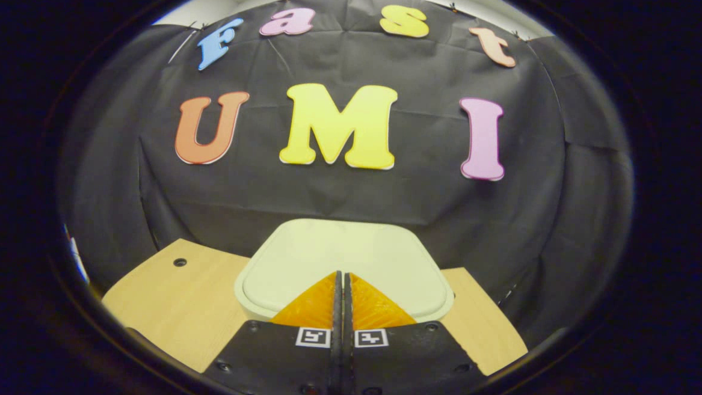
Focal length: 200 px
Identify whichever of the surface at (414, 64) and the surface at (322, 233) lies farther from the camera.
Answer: surface at (414, 64)
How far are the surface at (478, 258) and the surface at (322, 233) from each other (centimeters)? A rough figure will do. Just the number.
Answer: 66
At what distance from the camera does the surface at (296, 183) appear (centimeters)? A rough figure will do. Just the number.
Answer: 57
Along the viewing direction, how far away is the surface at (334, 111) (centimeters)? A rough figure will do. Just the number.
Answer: 52
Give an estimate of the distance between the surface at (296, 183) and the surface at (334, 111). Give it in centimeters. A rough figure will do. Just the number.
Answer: 28
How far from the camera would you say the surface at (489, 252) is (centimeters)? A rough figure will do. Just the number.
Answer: 57
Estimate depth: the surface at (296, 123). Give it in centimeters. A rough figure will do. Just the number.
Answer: 53
